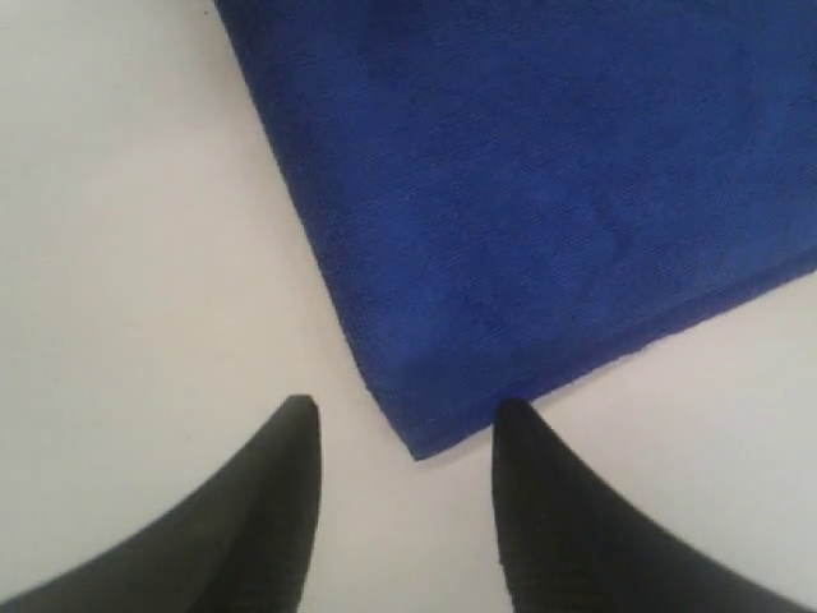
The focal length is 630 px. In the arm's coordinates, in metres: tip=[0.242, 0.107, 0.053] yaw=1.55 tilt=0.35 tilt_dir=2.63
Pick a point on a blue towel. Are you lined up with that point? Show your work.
Blue towel: at (538, 185)
Going straight down, the gripper lands at: (372, 392)
Gap right in the picture ≈ 0.045 m
Gap up in the picture ≈ 0.055 m
Picture right, in the arm's axes = (cos(yaw), sin(yaw)) = (cos(1.55), sin(1.55)) = (0.021, 1.000)
Picture up, in the arm's axes = (-sin(yaw), cos(yaw)) = (-1.000, 0.021)
Move = gap right · picture right + gap up · picture up = 0.045 · (0.021, 1.000) + 0.055 · (-1.000, 0.021) = (-0.054, 0.046) m
Goal = tip + move = (0.242, 0.107) + (-0.054, 0.046) = (0.188, 0.153) m
Length of the move = √((-0.054)² + 0.046²) = 0.071 m
Lined up (within 0.02 m)? 0.071 ≥ 0.02, so no
